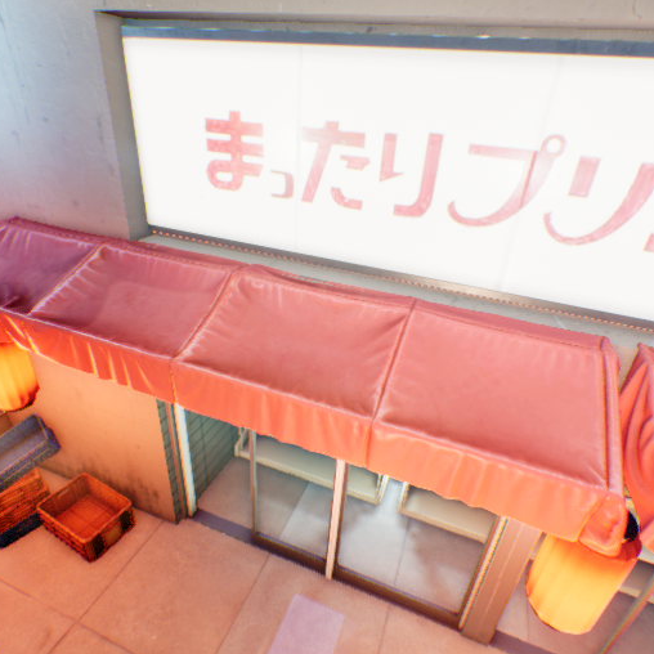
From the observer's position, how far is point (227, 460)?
6.32 metres

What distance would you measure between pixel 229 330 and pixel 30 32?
107 inches

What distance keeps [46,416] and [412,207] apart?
5346 millimetres

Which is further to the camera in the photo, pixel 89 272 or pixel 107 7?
pixel 89 272

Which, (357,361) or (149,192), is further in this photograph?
(149,192)

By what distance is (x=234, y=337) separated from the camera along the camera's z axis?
281 centimetres

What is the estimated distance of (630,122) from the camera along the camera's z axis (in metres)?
2.23

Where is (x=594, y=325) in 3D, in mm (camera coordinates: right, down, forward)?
(1809, -13, 2758)

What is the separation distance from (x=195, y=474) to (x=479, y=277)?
440 centimetres

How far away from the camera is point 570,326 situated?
2716 mm

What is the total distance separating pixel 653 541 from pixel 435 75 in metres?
2.71

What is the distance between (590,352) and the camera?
7.87 ft

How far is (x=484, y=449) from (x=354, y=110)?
2243mm

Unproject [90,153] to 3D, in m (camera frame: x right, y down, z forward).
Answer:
(-1.91, -1.40, 3.37)

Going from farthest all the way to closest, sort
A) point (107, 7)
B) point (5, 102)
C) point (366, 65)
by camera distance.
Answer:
point (5, 102), point (107, 7), point (366, 65)

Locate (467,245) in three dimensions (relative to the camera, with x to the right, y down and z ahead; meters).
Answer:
(0.97, -0.56, 2.81)

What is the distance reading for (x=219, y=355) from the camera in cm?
271

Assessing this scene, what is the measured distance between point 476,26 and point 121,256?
9.73 feet

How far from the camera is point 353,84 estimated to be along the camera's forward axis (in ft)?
8.70

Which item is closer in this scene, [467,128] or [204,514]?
[467,128]

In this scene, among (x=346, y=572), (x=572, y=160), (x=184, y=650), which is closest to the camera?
(x=572, y=160)

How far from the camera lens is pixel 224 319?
2861 millimetres

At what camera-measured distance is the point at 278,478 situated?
614 cm
